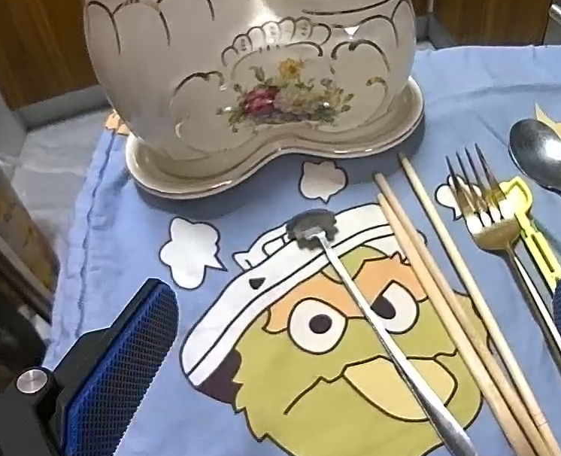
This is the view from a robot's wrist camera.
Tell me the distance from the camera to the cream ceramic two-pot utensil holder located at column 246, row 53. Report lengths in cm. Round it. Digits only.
20

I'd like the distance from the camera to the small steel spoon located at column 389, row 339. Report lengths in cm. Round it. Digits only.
20

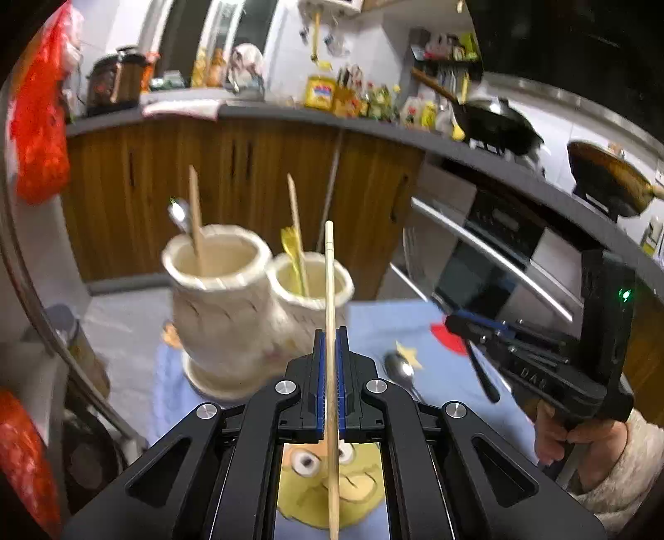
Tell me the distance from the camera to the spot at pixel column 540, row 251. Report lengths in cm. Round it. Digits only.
39

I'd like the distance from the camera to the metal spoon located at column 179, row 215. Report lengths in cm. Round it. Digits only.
19

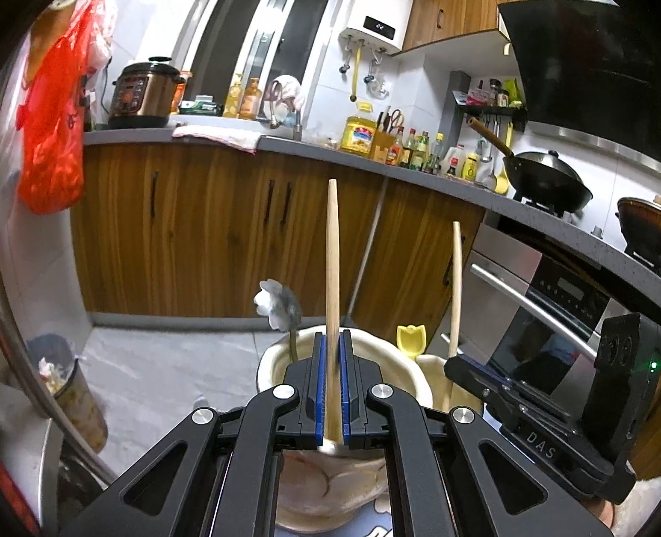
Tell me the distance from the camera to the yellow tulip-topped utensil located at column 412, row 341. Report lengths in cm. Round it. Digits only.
19

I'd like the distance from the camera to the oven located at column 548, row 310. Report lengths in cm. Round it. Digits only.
42

